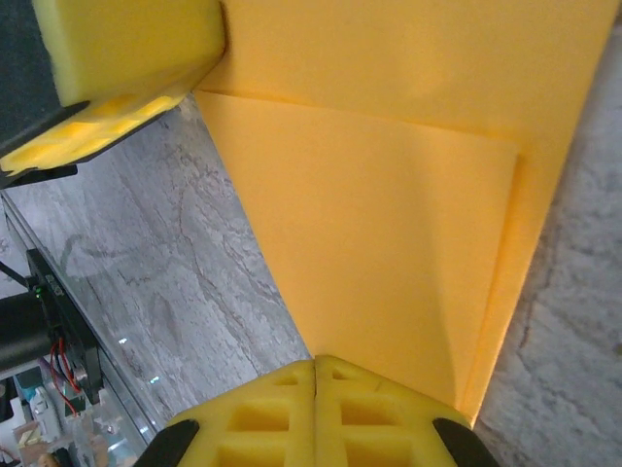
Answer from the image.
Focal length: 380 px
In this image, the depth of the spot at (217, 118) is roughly 10.2 cm.
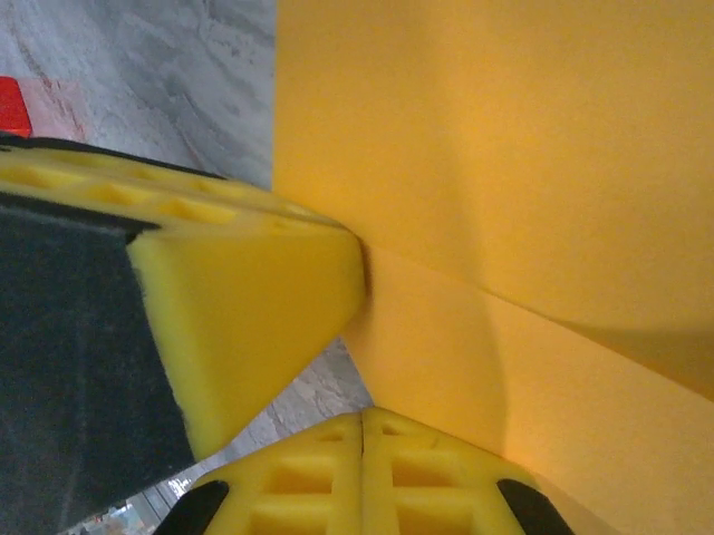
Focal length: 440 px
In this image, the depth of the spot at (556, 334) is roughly 6.0 cm.
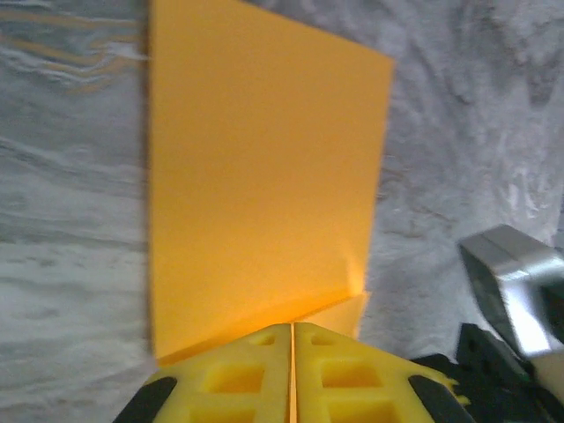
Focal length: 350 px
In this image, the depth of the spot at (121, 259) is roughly 9.0 cm.
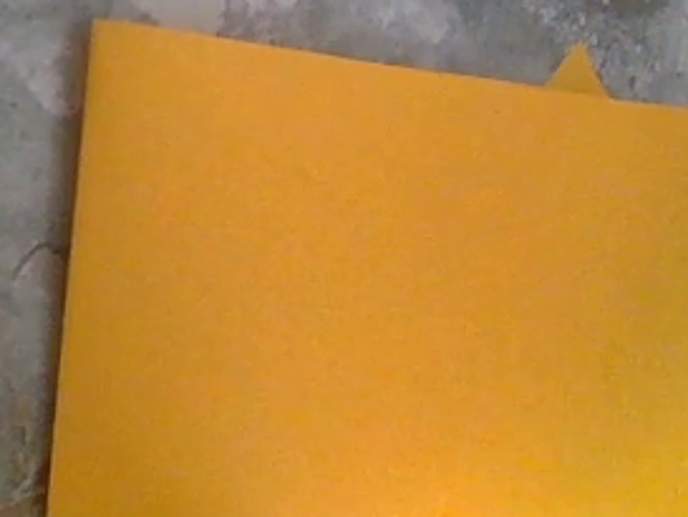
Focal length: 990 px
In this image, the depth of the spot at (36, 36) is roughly 6.9 cm.
